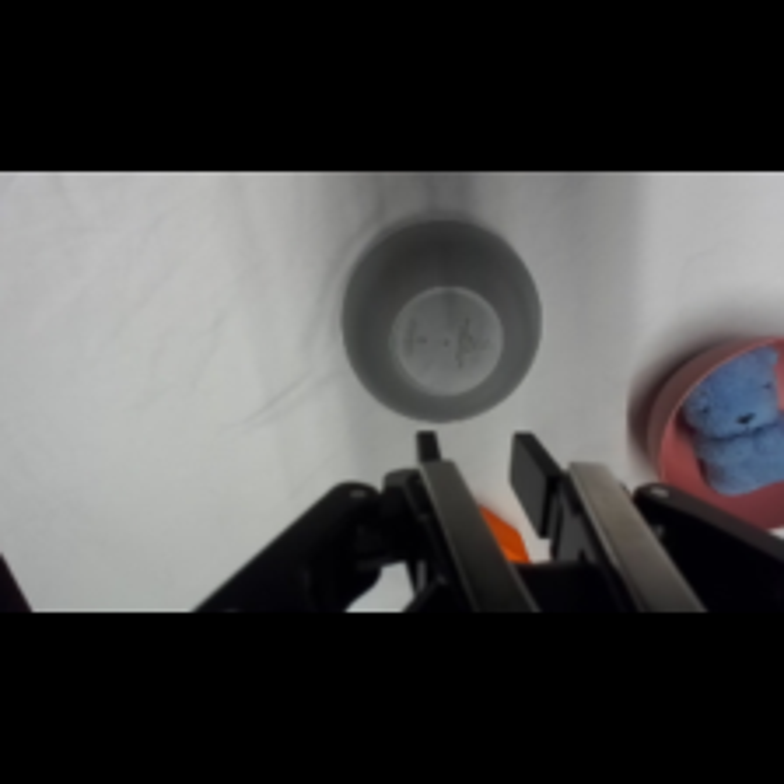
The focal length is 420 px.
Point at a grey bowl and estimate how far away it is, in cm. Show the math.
Pixel: (439, 320)
Edges: (442, 222), (442, 421)
Span in pixels = 421 − 222 = 199 px
True span ≈ 16.7 cm
Depth = focal length × true span ÷ span in pixels = 420 × 16.7 ÷ 199 = 35.2 cm
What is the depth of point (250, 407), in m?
0.41
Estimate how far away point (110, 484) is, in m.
0.44
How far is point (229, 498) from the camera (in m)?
0.44
